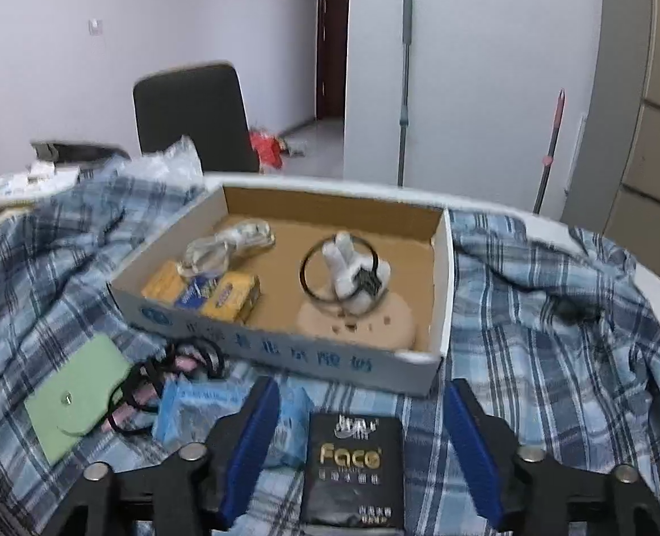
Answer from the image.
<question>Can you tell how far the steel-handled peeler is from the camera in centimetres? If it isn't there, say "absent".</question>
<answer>absent</answer>
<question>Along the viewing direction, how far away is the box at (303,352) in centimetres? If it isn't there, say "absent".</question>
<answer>Roughly 19.9 centimeters from the viewpoint.</answer>
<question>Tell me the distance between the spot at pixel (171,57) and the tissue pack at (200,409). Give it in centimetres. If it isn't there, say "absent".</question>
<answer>Best guess: 237.2 centimeters.</answer>
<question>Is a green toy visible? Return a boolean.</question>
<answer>False</answer>
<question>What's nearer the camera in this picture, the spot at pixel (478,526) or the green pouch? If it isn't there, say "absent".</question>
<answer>It's the spot at pixel (478,526).</answer>
